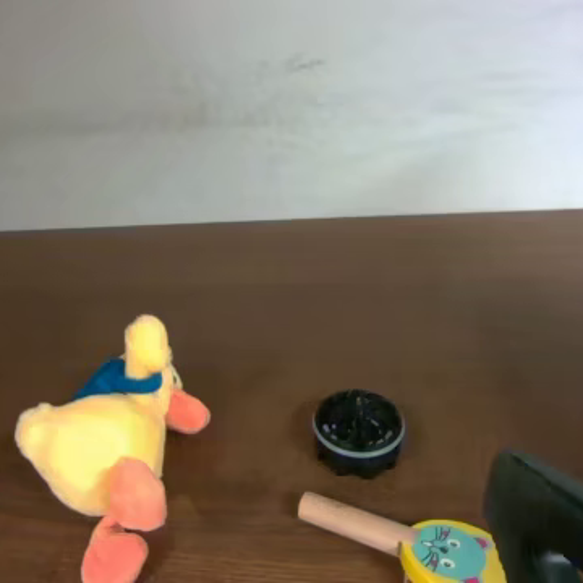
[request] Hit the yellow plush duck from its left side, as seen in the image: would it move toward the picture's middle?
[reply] Yes
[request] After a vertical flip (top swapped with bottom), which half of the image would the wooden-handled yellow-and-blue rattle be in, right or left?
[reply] Right
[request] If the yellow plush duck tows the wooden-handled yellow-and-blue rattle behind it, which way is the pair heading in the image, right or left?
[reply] Left
